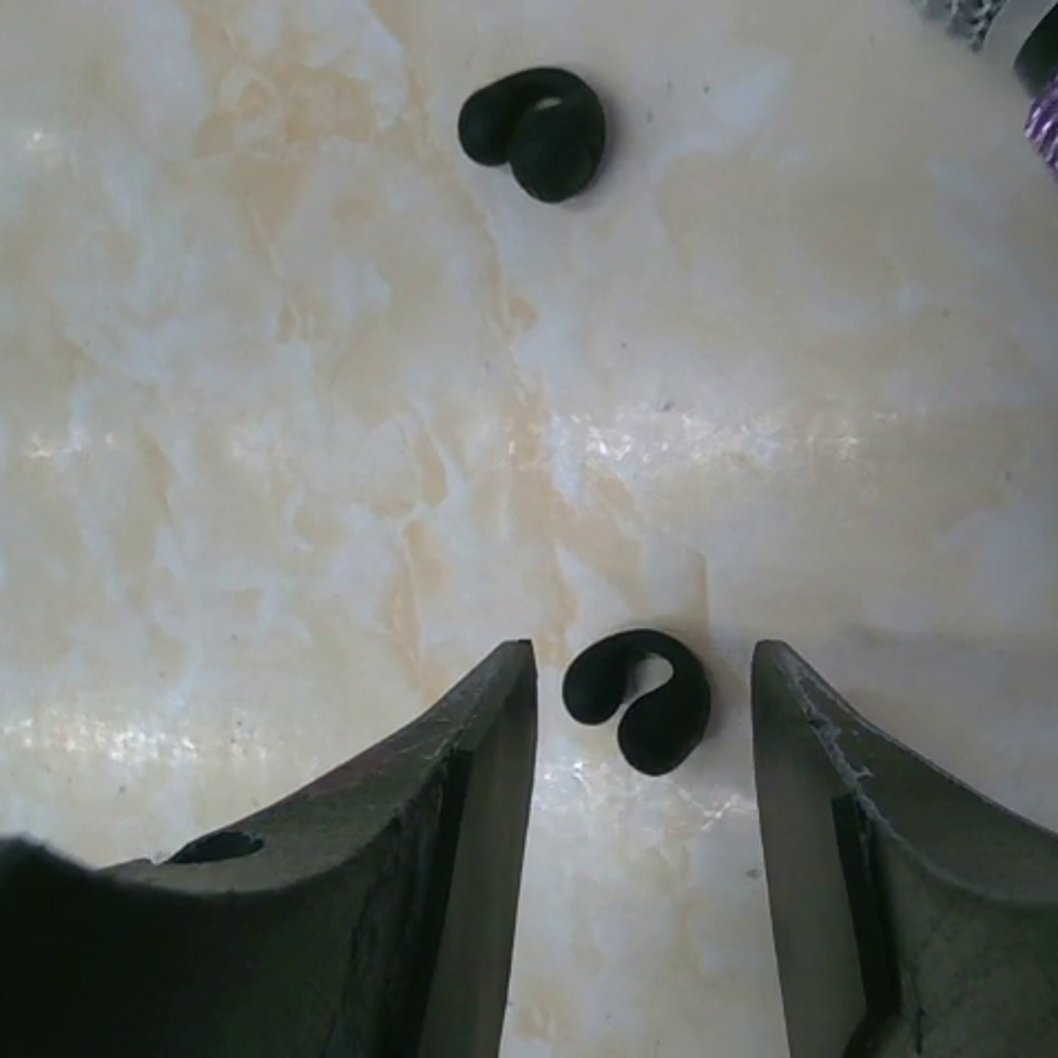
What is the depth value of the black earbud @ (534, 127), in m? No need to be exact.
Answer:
0.16
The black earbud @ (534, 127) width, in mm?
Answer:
25
